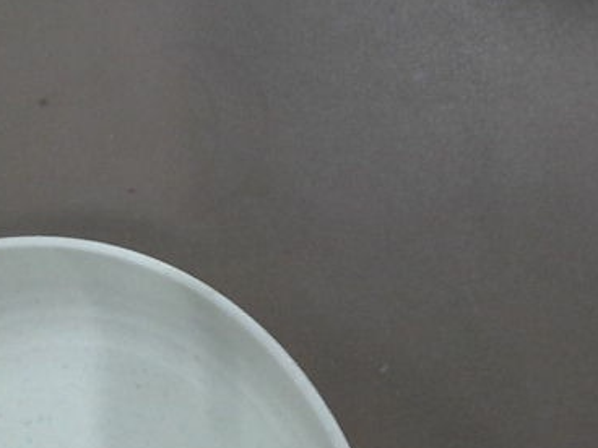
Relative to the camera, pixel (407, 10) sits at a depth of 20.1 centimeters.
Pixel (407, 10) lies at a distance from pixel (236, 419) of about 11.6 centimeters.
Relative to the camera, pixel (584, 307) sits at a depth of 17.9 centimeters.
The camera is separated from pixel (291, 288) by 19.6 centimeters.
